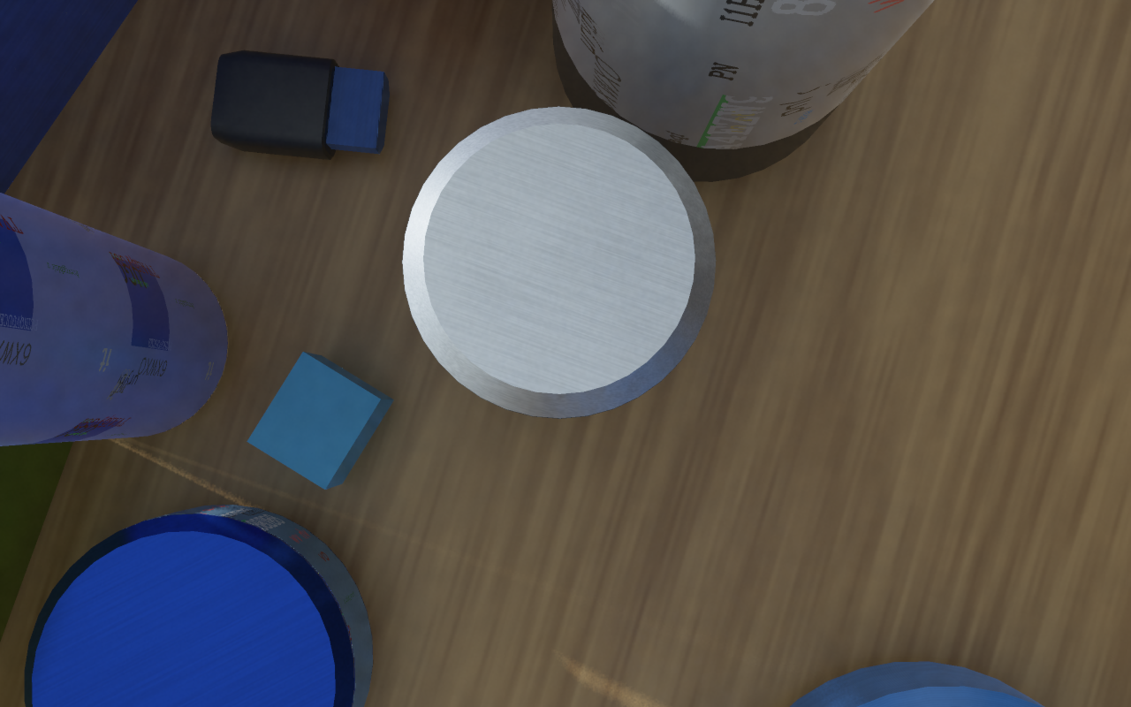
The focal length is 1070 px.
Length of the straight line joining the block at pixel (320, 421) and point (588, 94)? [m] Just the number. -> 0.112
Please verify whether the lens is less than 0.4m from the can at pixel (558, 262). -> Yes.
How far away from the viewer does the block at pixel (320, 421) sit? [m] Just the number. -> 0.287
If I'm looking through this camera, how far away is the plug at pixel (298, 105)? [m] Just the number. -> 0.297
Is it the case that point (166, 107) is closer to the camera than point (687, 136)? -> No.
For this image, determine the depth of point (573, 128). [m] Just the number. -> 0.178
